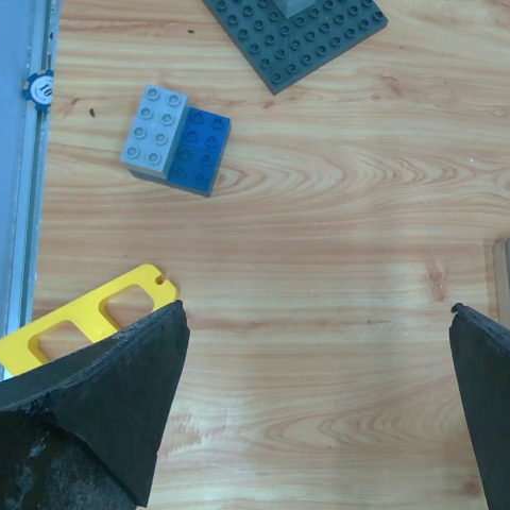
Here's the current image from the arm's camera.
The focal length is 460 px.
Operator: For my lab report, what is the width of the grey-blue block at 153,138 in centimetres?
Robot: 3.4 centimeters
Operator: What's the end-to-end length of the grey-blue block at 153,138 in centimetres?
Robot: 6.8 centimeters
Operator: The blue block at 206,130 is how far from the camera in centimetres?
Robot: 36.7 centimeters
